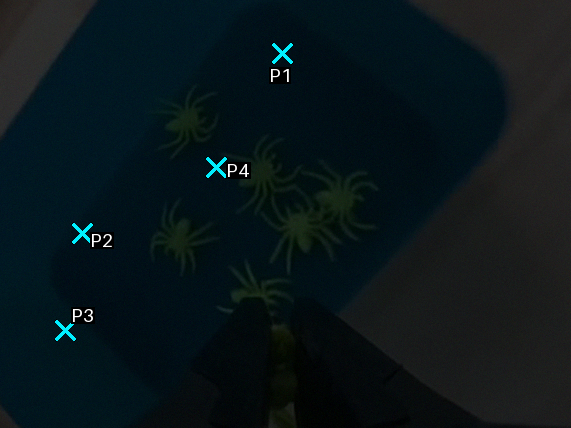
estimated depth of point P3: 23.6 cm
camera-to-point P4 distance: 23.7 cm
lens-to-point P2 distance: 24.9 cm
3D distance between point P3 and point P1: 15.3 cm
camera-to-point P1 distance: 23.4 cm
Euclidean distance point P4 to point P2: 7.2 cm
